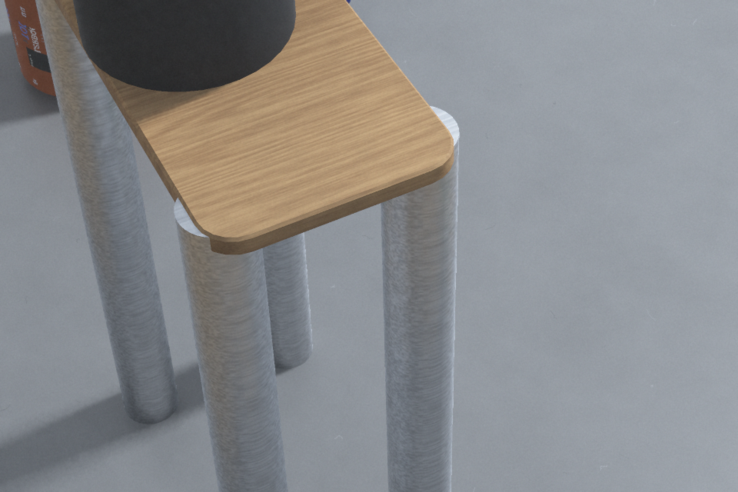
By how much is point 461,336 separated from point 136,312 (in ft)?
0.579

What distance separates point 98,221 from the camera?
27.14 inches

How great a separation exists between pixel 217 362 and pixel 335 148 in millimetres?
84

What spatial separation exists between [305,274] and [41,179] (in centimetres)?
20.5

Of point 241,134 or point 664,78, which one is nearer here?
point 241,134

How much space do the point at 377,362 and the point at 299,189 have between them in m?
0.304

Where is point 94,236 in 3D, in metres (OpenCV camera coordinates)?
(-0.116, -0.004, 0.698)

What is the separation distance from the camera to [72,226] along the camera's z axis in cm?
88.3

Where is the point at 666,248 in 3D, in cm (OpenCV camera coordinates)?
(15.5, 0.1, 86.2)

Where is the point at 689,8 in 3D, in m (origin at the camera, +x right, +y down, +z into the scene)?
(0.193, -0.143, 0.993)

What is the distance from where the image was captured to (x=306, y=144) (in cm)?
53.6

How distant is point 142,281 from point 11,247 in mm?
177

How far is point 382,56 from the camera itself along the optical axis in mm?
564

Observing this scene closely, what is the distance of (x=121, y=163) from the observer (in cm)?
66.9

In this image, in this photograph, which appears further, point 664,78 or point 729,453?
point 664,78

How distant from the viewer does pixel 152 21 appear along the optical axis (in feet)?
1.747

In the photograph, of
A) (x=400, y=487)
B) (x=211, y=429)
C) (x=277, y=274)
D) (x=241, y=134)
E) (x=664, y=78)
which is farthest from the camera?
(x=664, y=78)

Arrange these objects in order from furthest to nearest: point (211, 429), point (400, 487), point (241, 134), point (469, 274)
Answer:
point (469, 274), point (400, 487), point (211, 429), point (241, 134)

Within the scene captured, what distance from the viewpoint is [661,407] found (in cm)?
79.2

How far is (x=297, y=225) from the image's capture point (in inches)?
20.29

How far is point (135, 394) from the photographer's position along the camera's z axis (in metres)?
0.776

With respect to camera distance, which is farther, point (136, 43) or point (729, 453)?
point (729, 453)

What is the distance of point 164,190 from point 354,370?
0.539 feet
